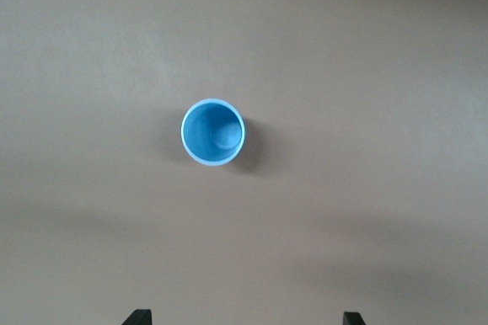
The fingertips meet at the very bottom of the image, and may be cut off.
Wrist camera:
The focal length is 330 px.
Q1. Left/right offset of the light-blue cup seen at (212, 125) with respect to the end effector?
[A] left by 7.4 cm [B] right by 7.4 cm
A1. A

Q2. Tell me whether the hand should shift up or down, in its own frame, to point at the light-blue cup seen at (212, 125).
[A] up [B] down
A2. A

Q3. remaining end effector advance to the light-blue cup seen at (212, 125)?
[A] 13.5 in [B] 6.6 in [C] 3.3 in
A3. A

